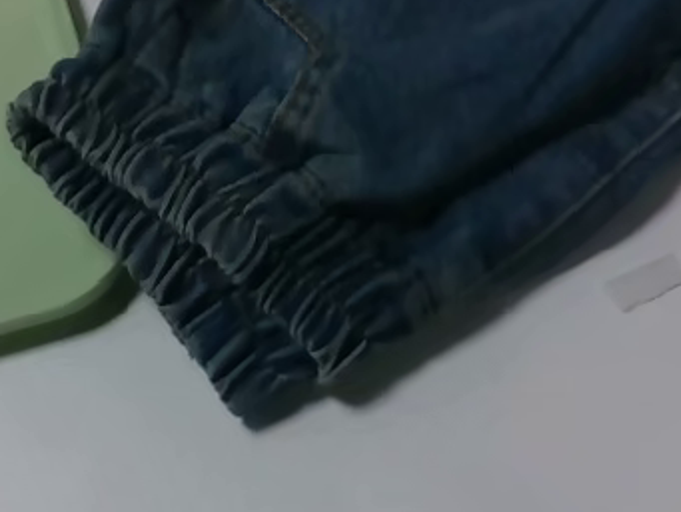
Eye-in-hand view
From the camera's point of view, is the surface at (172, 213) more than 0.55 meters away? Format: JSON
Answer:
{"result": false}
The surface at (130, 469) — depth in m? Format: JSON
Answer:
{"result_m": 0.369}
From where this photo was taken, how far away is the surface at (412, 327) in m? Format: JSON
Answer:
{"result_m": 0.372}
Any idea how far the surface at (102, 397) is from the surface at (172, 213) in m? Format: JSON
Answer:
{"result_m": 0.066}
